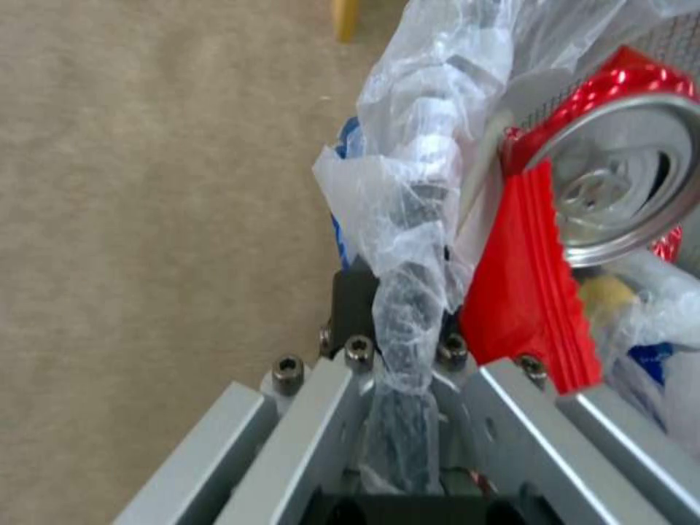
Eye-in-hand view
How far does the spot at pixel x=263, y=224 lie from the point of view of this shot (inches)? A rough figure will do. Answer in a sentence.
Seen from the camera, the spot at pixel x=263, y=224 lies at a depth of 19 in.
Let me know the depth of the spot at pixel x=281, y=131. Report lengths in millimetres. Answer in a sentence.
The spot at pixel x=281, y=131 is at a depth of 538 mm.
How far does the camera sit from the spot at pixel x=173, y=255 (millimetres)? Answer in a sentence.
From the lens, the spot at pixel x=173, y=255 is about 441 mm away.
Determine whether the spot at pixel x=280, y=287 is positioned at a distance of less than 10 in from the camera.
No.
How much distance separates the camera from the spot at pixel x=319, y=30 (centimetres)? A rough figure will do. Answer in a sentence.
In camera coordinates, the spot at pixel x=319, y=30 has a depth of 63 cm.
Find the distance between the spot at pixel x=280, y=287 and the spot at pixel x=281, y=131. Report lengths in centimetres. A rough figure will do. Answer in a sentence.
From the spot at pixel x=280, y=287 to the spot at pixel x=281, y=131 it is 19 cm.
